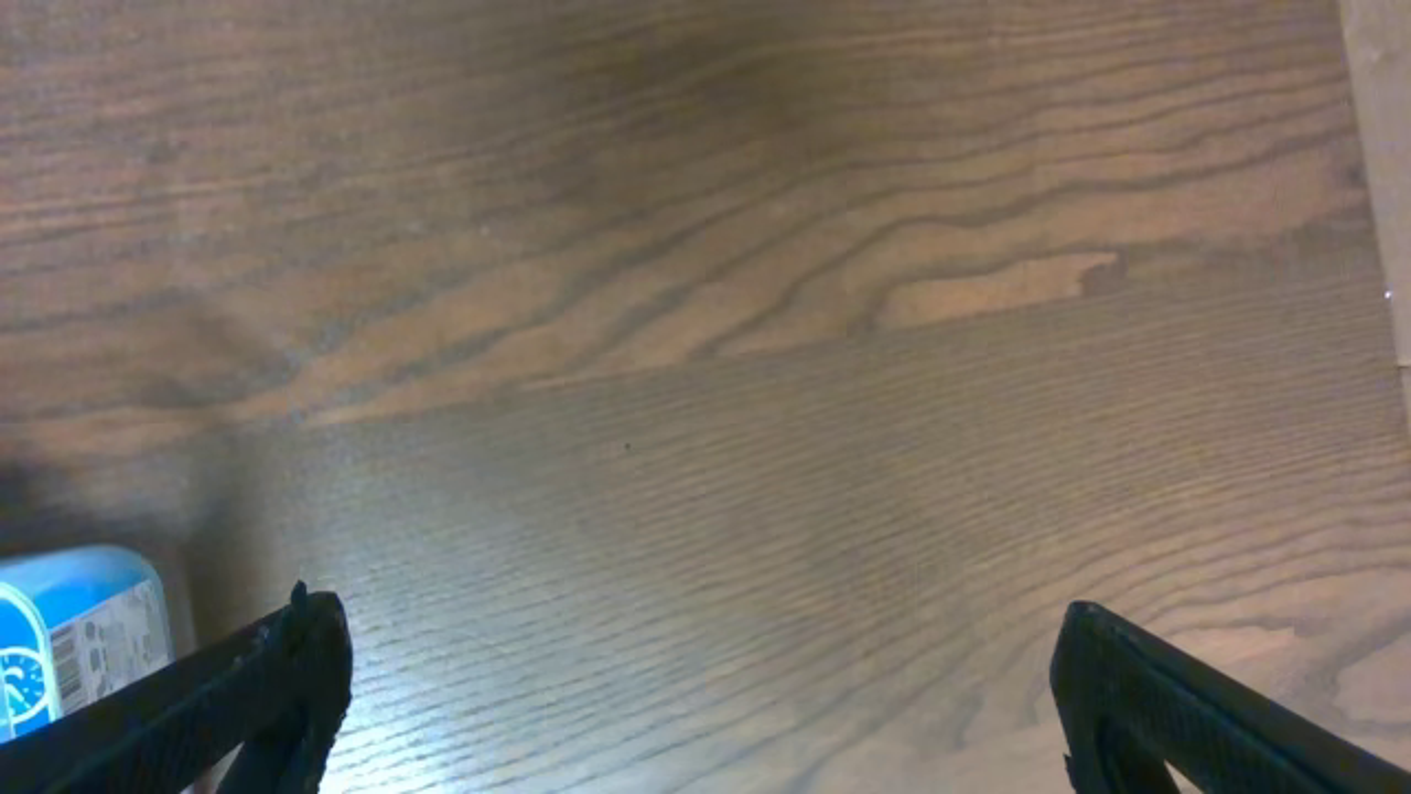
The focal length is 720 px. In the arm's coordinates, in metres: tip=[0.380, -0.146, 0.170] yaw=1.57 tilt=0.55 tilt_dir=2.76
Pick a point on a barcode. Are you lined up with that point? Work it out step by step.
Barcode: pixel (67, 642)
Where the gripper would land: (593, 522)
Offset right in the picture ≈ -0.147 m
Offset up in the picture ≈ -0.027 m
Picture right, in the arm's axes = (cos(yaw), sin(yaw)) = (cos(1.57), sin(1.57)) = (0.001, 1.000)
Picture up, in the arm's axes = (-sin(yaw), cos(yaw)) = (-1.000, 0.001)
Move = offset right * picture right + offset up * picture up = -0.147 * (0.001, 1.000) + (-0.027) * (-1.000, 0.001) = (0.027, -0.147) m
Target = tip + move = (0.380, -0.146) + (0.027, -0.147) = (0.407, -0.293) m
Length of the move = sqrt(0.027^2 + (-0.147)^2) = 0.149 m
Lined up (within 0.02 m)? 0.149 >= 0.02, so no
